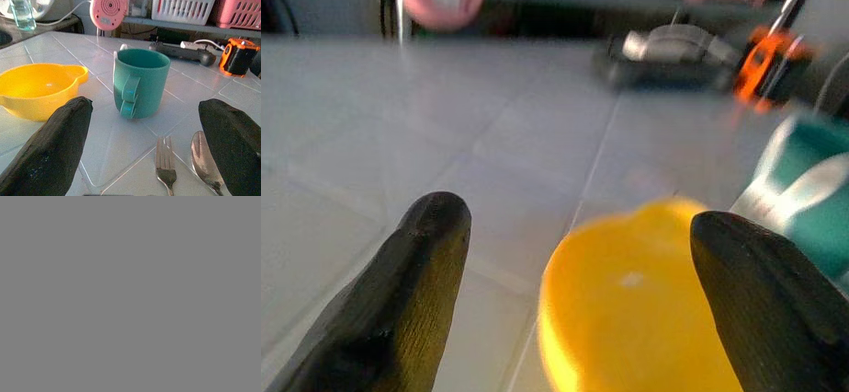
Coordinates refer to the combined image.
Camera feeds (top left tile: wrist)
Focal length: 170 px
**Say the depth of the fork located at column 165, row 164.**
18.4 centimeters

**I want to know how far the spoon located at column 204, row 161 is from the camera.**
18.0 centimeters

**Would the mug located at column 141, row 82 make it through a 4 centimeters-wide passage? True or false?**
false

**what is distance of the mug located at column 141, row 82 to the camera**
19.8 centimeters

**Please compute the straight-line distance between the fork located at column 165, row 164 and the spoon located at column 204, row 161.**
4.2 centimeters

